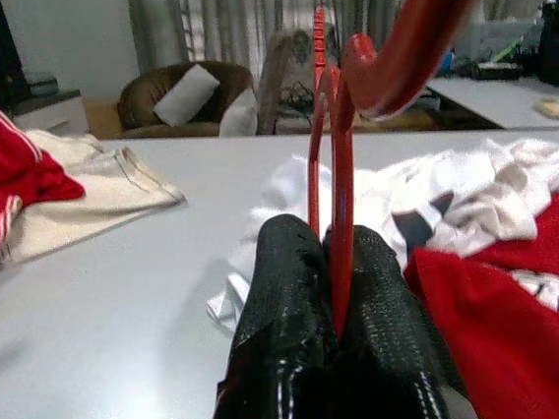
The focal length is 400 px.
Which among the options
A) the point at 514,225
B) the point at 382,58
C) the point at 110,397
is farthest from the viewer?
the point at 514,225

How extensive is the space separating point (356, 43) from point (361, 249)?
0.039 m

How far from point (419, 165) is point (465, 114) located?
24.18 inches

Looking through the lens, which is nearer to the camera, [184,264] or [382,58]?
[382,58]

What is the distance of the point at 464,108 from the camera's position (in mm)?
940

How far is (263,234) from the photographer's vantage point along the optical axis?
0.287 ft

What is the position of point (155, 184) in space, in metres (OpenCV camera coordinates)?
(-0.183, -0.037, 0.597)

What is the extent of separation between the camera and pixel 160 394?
0.872ft

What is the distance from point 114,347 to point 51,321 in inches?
2.91

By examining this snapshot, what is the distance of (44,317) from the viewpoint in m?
0.344

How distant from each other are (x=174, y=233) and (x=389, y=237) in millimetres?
264

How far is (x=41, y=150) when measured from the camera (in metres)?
0.533

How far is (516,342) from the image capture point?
195 mm

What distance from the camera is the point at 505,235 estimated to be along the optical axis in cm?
32.5

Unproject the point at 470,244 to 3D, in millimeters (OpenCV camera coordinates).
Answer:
(155, 29, 320)

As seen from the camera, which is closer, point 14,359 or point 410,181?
point 14,359

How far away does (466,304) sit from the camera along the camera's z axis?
209 mm
